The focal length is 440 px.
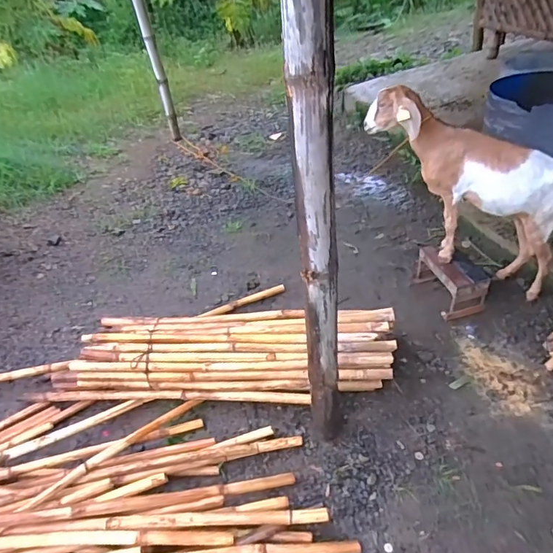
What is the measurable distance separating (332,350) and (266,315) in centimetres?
46.2

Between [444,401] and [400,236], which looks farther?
[400,236]

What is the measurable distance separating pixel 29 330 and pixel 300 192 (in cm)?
170.6

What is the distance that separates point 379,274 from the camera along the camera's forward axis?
2.150 metres

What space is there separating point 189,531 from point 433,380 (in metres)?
0.992

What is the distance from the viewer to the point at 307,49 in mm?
726

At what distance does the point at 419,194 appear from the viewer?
2.675m

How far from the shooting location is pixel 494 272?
2.107 m

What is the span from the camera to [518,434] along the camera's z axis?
4.825 ft

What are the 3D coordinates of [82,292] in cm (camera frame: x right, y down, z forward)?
(-99.3, 8.4, 226.1)

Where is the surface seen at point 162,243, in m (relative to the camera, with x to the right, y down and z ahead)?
(-0.652, -0.190, 2.524)

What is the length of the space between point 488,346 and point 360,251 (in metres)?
0.808

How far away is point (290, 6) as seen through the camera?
2.294 feet

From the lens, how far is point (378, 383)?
5.129ft

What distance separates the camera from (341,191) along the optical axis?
9.083 feet

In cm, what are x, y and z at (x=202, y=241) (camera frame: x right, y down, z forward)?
(-42.2, -19.8, 251.7)

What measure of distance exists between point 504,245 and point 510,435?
100.3 centimetres

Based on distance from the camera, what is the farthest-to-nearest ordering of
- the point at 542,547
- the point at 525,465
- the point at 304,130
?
the point at 525,465 → the point at 542,547 → the point at 304,130

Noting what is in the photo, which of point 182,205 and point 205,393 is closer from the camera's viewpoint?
point 205,393

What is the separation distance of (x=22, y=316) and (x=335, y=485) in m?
1.662

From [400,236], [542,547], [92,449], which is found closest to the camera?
[542,547]

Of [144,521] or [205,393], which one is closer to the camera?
[144,521]

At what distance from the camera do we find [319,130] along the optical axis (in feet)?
2.679
